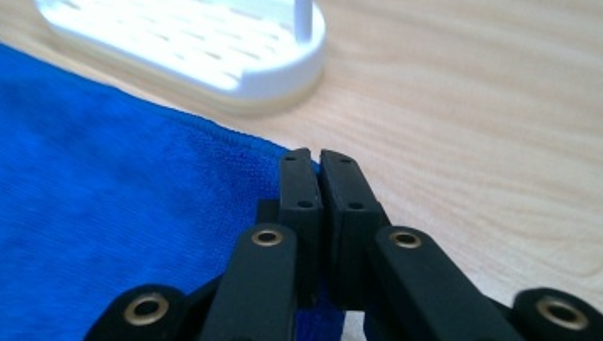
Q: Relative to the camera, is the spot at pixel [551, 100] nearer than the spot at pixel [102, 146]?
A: no
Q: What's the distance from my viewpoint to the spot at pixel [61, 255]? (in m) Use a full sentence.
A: Relative to the camera, the spot at pixel [61, 255] sits at a depth of 0.11 m.
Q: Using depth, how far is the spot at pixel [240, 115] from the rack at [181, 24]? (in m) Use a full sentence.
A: The vector from the spot at pixel [240, 115] to the rack at [181, 24] has a length of 0.07 m.
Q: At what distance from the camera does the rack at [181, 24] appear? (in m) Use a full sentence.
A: The depth at the rack at [181, 24] is 0.19 m.
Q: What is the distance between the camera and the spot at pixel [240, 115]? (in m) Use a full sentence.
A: From where the picture was taken, the spot at pixel [240, 115] is about 0.17 m away.
